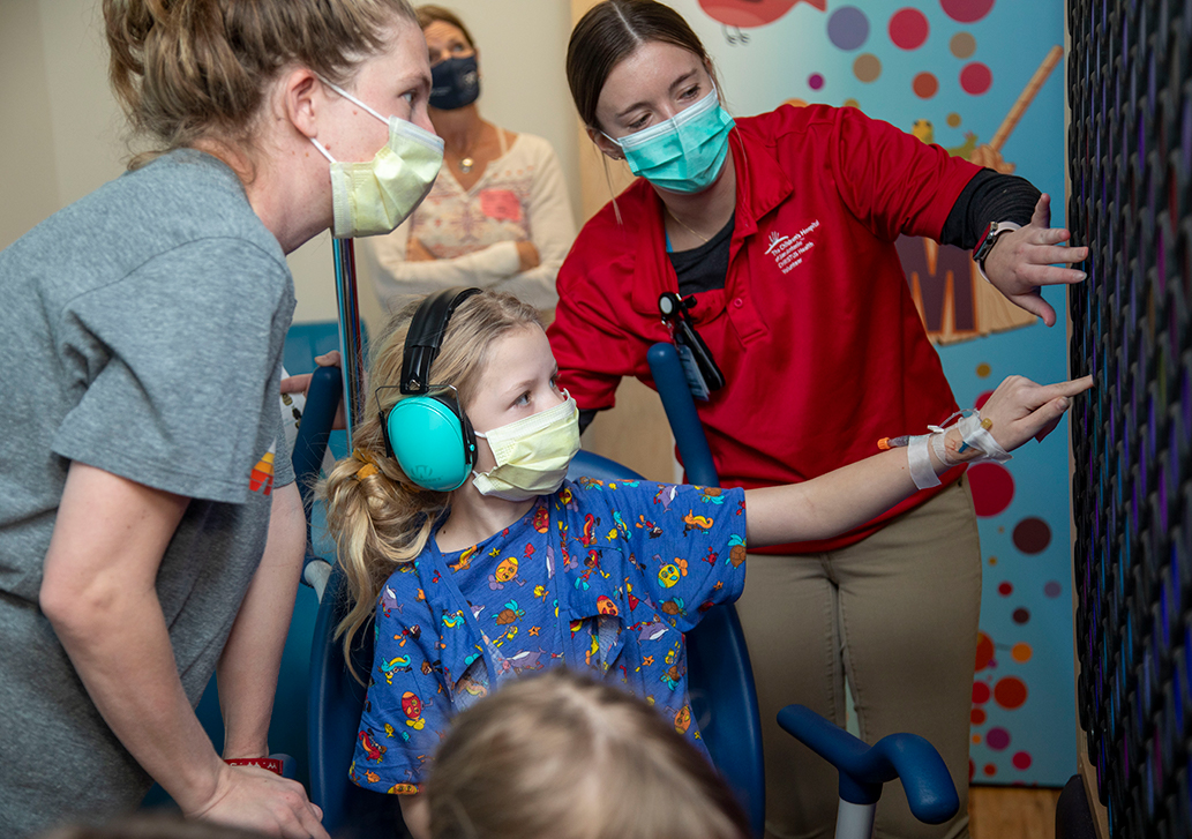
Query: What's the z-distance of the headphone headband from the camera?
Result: 1.5 m
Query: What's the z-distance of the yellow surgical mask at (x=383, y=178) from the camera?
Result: 1.3 m
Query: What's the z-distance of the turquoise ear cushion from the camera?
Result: 1.4 m
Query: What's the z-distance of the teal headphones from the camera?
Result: 1.4 m
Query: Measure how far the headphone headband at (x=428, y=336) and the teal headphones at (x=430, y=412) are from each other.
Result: 0.1 m
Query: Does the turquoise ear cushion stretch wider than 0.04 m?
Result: yes
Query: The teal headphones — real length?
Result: 0.2 m
